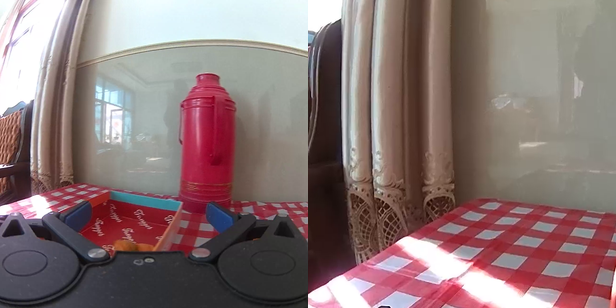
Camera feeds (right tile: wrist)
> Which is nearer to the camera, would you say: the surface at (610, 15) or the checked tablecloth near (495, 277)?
the checked tablecloth near (495, 277)
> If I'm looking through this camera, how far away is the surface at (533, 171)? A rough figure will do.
around 64 cm
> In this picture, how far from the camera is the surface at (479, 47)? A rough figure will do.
around 68 cm
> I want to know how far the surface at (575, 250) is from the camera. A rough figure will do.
around 39 cm
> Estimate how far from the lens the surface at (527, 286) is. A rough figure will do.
around 31 cm
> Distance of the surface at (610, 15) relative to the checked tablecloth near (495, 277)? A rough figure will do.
around 49 cm
